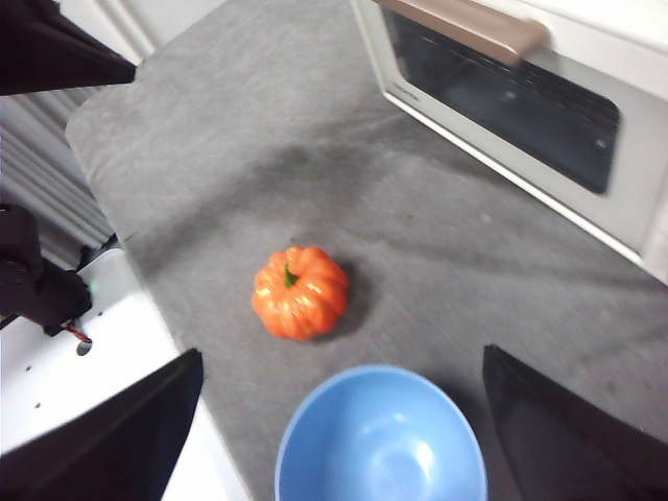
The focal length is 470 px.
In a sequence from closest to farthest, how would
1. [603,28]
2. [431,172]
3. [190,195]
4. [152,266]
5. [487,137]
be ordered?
[603,28]
[487,137]
[431,172]
[152,266]
[190,195]

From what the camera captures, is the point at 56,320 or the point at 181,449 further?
the point at 56,320

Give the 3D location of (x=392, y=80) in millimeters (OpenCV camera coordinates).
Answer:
(51, -168, 471)

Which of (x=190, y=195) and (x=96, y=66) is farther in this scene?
(x=190, y=195)

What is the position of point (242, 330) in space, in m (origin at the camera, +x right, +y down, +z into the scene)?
(-0.094, 0.077, 0.446)

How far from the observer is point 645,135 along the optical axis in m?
0.249

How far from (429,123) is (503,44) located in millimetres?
209

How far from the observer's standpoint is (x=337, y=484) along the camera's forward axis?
33.3 centimetres

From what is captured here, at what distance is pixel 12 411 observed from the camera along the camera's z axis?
1.572 feet

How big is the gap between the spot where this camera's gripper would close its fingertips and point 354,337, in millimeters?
289

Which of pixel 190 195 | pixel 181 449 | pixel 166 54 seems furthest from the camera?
pixel 166 54

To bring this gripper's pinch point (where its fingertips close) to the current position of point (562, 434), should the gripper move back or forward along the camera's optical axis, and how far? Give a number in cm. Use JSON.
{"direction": "back", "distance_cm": 3.8}

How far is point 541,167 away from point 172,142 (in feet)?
1.565

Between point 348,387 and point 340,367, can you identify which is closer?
point 348,387

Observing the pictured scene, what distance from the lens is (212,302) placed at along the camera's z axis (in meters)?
0.475

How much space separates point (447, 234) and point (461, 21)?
193 mm

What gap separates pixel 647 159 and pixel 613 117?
0.099 ft

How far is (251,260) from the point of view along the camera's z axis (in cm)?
48.9

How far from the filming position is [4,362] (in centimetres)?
51.6

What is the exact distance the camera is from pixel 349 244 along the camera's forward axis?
0.462 m

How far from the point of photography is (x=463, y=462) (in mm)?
302

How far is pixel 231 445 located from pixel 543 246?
0.309 m

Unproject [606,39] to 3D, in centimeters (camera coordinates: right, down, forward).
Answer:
(12.9, -10.2, 23.0)

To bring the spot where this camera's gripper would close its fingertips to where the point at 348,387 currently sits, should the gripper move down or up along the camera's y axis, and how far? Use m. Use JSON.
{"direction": "down", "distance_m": 0.069}

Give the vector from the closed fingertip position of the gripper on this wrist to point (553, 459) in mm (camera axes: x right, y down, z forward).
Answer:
(39, 10, -34)

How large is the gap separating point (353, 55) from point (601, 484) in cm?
61.5

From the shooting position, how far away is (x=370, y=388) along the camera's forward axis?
337 millimetres
